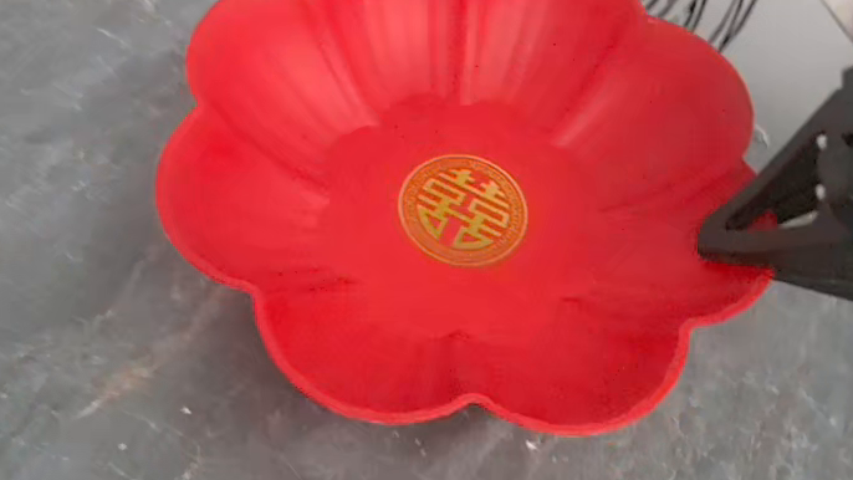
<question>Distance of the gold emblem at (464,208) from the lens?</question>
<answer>about 38.7 cm</answer>
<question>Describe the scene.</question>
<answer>A red, flower-shaped bowl with a round gold emblem in its center is above a gray, marbled surface. A black gripper reaches in from the right and overlaps the bowl's edge. Some dark wires are partly visible at the top.</answer>
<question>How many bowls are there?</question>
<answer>One</answer>
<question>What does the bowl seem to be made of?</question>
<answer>Plastic</answer>
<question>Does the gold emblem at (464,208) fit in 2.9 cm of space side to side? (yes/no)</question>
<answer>no</answer>
